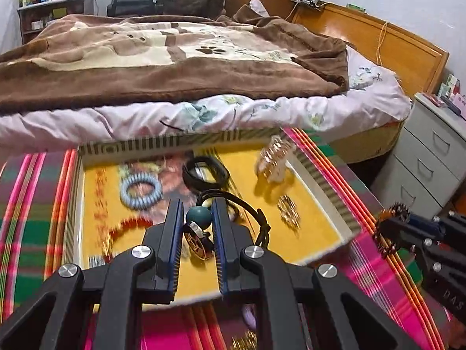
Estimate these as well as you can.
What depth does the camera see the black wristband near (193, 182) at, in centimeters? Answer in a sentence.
Seen from the camera, the black wristband near (193, 182) lies at a depth of 31 cm.
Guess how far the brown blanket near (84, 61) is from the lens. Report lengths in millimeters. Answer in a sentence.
Seen from the camera, the brown blanket near (84, 61) lies at a depth of 749 mm.
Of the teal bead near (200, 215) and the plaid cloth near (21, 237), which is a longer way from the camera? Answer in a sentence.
Between the teal bead near (200, 215) and the plaid cloth near (21, 237), the more distant from the lens is the plaid cloth.
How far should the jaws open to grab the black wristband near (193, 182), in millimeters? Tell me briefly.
For the black wristband near (193, 182), the width is 60 mm.
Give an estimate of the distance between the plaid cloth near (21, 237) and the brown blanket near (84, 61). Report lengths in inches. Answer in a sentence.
Measured point to point, the plaid cloth near (21, 237) and the brown blanket near (84, 61) are 27 in apart.
